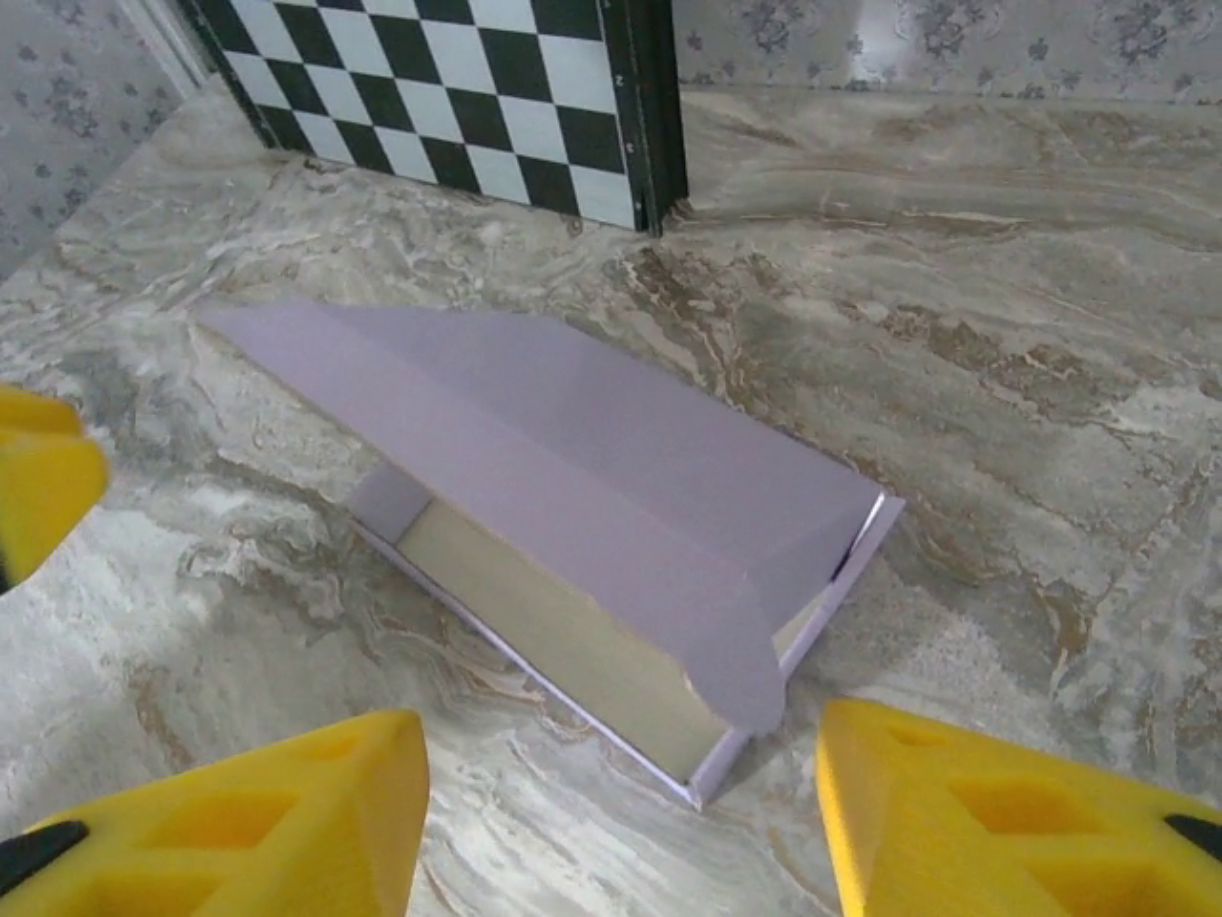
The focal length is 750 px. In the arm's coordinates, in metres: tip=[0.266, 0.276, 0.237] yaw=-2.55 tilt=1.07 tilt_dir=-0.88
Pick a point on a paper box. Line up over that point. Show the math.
Paper box: pixel (655, 549)
Spot straight below the gripper: (732, 899)
Gap right in the picture ≈ -0.003 m
Gap up in the picture ≈ 0.064 m
Picture right, in the arm's axes = (cos(yaw), sin(yaw)) = (cos(-2.55), sin(-2.55)) = (-0.830, -0.558)
Picture up, in the arm's axes = (-sin(yaw), cos(yaw)) = (0.558, -0.830)
Move = gap right · picture right + gap up · picture up = -0.003 · (-0.830, -0.558) + 0.064 · (0.558, -0.830) = (0.038, -0.051) m
Goal = tip + move = (0.266, 0.276) + (0.038, -0.051) = (0.304, 0.225) m
Distance to move = √(0.038² + (-0.051)²) = 0.064 m
Lined up to begin with (within 0.02 m)? 0.064 ≥ 0.02, so no
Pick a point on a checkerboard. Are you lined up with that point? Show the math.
Checkerboard: pixel (485, 96)
Spot straight below the gripper: (732, 899)
Gap right in the picture ≈ -0.098 m
Gap up in the picture ≈ 0.405 m
Picture right, in the arm's axes = (cos(yaw), sin(yaw)) = (cos(-2.55), sin(-2.55)) = (-0.830, -0.558)
Picture up, in the arm's axes = (-sin(yaw), cos(yaw)) = (0.558, -0.830)
Move = gap right · picture right + gap up · picture up = -0.098 · (-0.830, -0.558) + 0.405 · (0.558, -0.830) = (0.307, -0.281) m
Goal = tip + move = (0.266, 0.276) + (0.307, -0.281) = (0.573, -0.005) m
Distance to move = √(0.307² + (-0.281)²) = 0.416 m
Lined up (within 0.02 m)? 0.416 ≥ 0.02, so no
